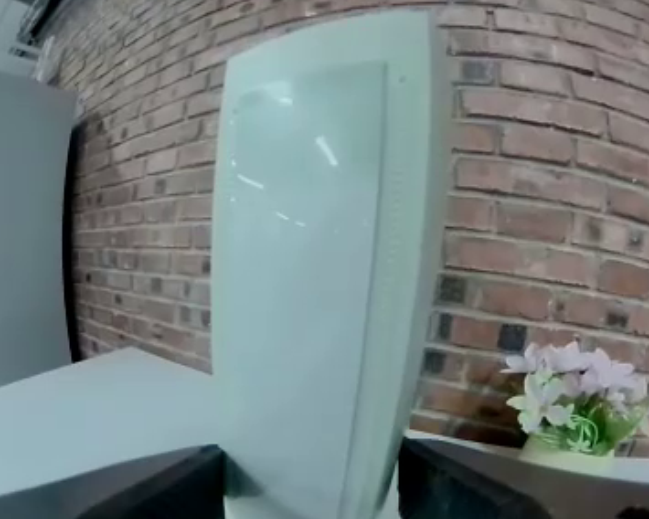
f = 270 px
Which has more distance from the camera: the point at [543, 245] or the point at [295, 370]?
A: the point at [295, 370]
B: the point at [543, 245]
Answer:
B
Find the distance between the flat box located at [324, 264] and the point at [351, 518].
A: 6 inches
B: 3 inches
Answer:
B
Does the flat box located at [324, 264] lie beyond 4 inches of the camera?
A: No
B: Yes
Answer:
A
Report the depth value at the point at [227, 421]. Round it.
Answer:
3 inches.
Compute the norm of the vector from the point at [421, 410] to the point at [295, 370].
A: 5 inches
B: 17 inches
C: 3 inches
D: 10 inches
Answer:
B
